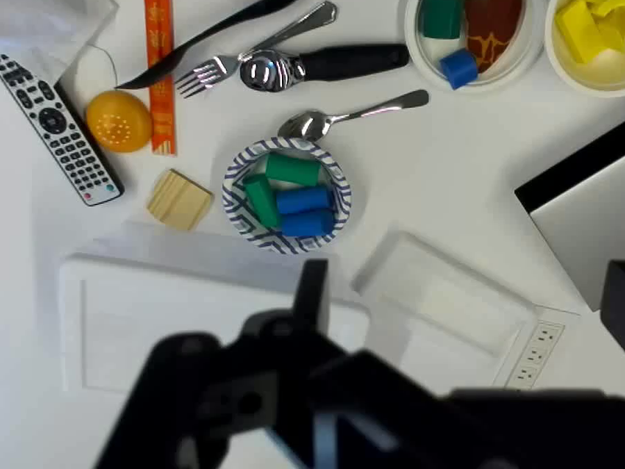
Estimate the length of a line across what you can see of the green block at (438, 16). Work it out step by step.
Physical size ≈ 4.6 cm
Endpoints: (419, 16), (464, 17)
Size in the image = √((464 − 419)² + (17 − 16)²) = 45 px
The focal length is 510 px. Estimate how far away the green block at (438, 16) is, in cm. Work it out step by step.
Distance = focal length × physical size / size in the image = 510 × 4.6 / 45 = 52.1 cm
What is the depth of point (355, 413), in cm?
8.5
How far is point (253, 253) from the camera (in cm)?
62.8
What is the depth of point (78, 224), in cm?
64.0
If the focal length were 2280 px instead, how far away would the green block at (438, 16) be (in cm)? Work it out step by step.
Distance = focal length × physical size / size in the image = 2280 × 4.6 / 45 = 233.1 cm
